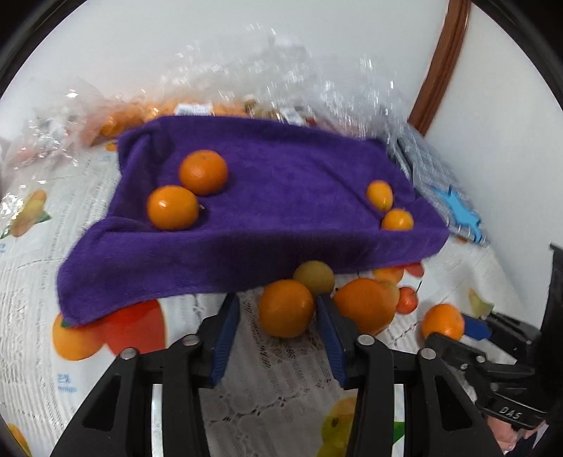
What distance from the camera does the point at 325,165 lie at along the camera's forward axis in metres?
0.267

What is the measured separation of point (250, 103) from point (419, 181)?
0.322m

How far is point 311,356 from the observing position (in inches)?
4.62

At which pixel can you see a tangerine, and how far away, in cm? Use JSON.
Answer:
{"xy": [286, 309], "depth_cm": 10.8}

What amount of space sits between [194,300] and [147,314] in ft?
0.102

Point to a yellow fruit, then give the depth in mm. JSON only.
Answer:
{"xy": [314, 276], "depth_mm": 129}

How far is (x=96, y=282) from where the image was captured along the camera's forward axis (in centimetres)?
8.7

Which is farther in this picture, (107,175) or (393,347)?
(107,175)

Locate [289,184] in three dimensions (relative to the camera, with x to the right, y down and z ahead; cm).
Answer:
(1.2, -6.2, 21.9)

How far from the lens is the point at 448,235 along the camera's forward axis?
19.8 centimetres

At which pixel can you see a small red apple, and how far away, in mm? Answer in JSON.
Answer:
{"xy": [406, 302], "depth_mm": 142}

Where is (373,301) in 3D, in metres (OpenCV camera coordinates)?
(0.054, 0.032, 0.110)

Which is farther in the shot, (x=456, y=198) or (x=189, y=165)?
(x=456, y=198)

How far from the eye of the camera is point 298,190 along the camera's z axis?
0.708 ft

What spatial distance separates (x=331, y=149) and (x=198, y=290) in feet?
0.905

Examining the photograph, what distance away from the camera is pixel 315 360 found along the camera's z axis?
0.381ft

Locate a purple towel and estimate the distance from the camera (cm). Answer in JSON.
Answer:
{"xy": [274, 196], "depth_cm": 19.8}

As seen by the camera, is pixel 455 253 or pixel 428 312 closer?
pixel 428 312

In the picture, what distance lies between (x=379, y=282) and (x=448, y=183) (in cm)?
43.0

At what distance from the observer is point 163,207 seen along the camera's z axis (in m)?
0.127

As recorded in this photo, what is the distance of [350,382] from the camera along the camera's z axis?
0.210 ft
